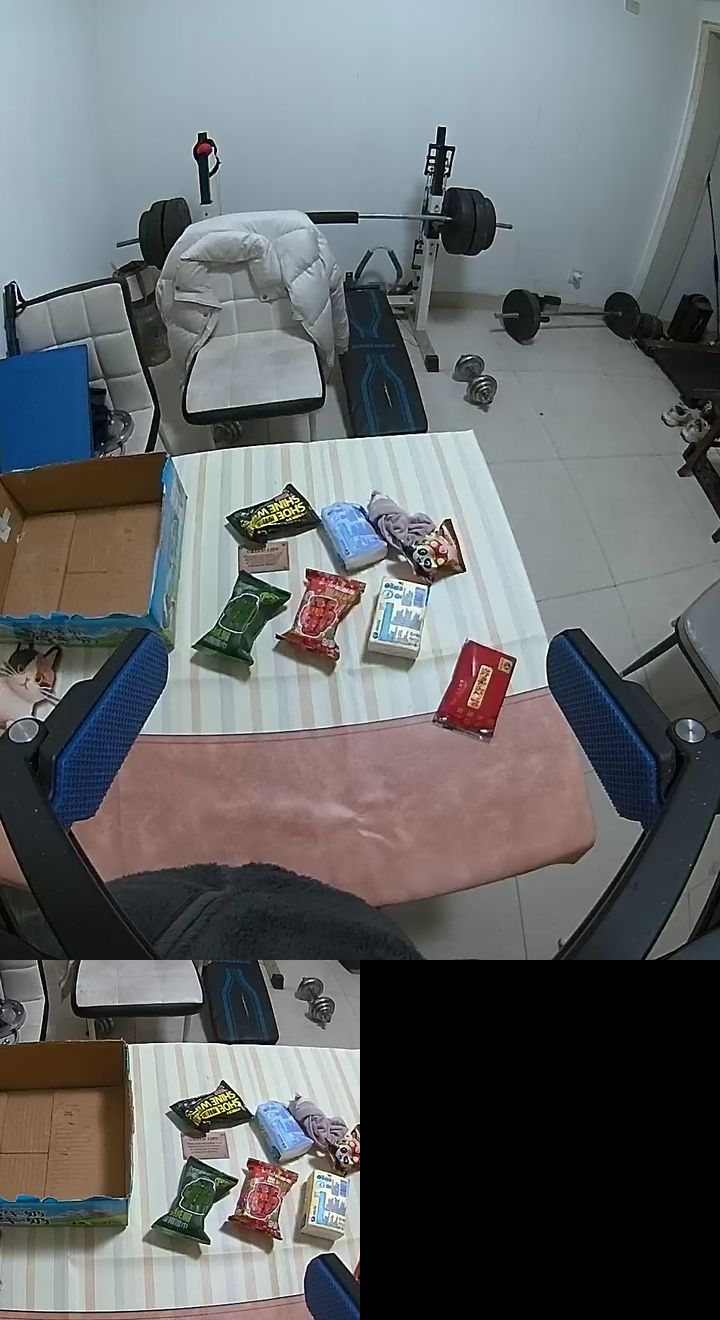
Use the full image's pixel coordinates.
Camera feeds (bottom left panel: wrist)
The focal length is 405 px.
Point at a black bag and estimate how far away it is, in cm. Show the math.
Position in the image: (210, 1106)
Edge pixels: (181, 1127), (241, 1098)
Span in the image = √((241 - 181)² + (1127 - 1098)²) = 67 px
Real span ≈ 10.8 cm
Distance from the camera = focal length × real span / span in the image = 405 × 10.8 / 67 = 65.3 cm
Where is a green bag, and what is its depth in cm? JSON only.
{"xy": [194, 1201], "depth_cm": 53.3}
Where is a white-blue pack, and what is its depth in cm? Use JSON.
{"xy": [326, 1205], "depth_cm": 52.8}
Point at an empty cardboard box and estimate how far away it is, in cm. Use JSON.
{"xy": [16, 1138], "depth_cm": 61.4}
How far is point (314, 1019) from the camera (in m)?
1.761
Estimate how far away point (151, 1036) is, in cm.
166.2
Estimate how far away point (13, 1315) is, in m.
0.486
